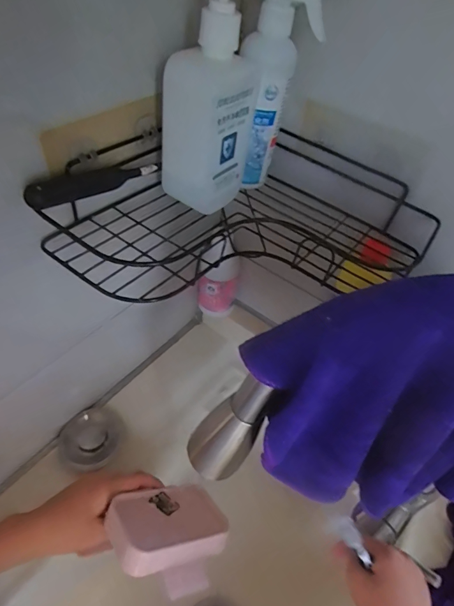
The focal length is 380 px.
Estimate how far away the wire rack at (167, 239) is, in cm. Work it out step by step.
Opposite edges: (41, 241), (439, 220)
Actual span ≈ 39.9 cm
Apparent span = √((439 - 41)² + (241 - 220)²) = 399 px
Distance = focal length × actual span / apparent span = 380 × 39.9 / 399 = 38.0 cm
